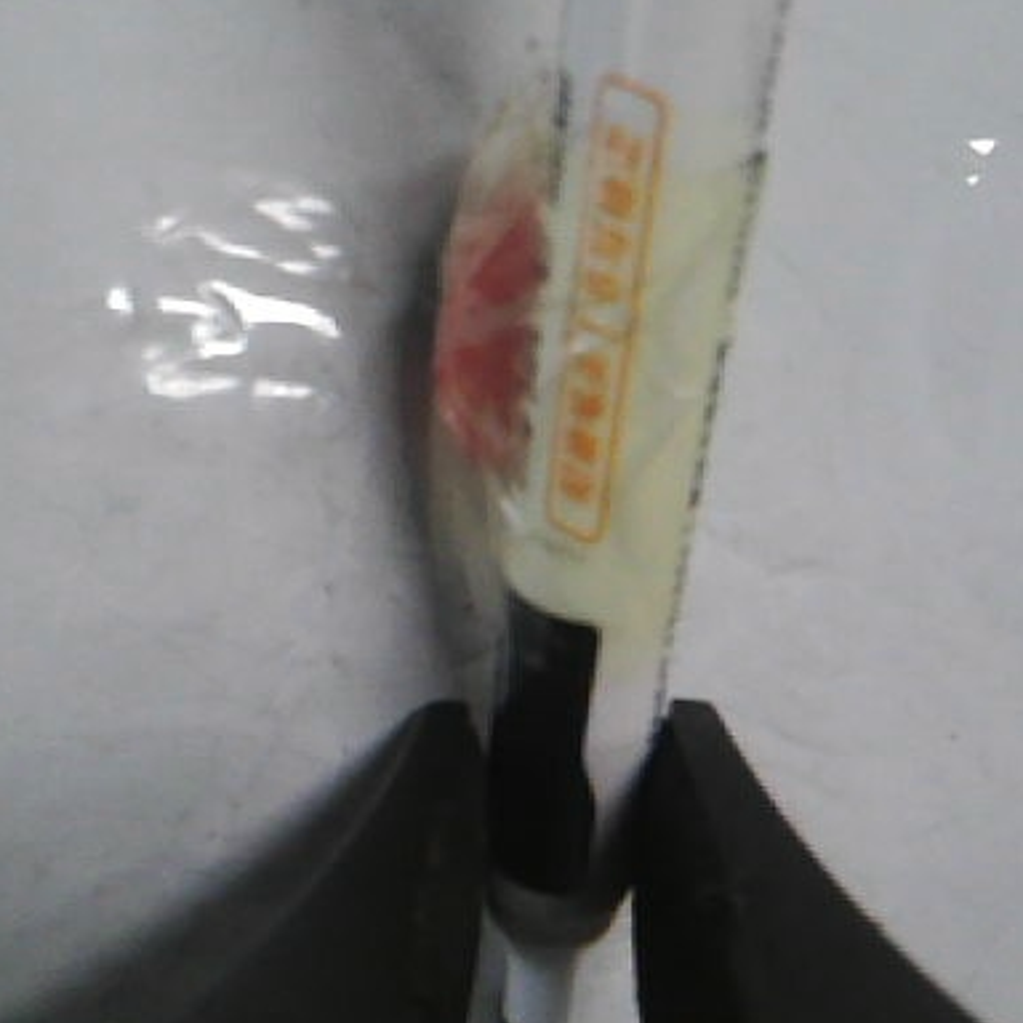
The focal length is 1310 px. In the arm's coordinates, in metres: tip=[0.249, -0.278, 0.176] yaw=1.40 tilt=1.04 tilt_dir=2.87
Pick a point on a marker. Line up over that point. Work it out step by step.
Marker: pixel (606, 454)
Going straight down, the gripper lands at: (564, 799)
Error right in the picture ≈ -0.007 m, ignoring height (the point only appears right of the landing spot because of the viewpoint)
Error up in the picture ≈ 0.005 m
Picture right, in the arm's axes = (cos(yaw), sin(yaw)) = (cos(1.40), sin(1.40)) = (0.170, 0.985)
Picture up, in the arm's axes = (-sin(yaw), cos(yaw)) = (-0.985, 0.170)
Move = error right × picture right + error up × picture up = -0.007 × (0.170, 0.985) + 0.005 × (-0.985, 0.170) = (-0.006, -0.006) m
Target = tip + move = (0.249, -0.278) + (-0.006, -0.006) = (0.243, -0.284) m
Distance to move = √((-0.006)² + (-0.006)²) = 0.008 m
Lined up before moving (within 0.02 m)? 0.008 < 0.02, so yes
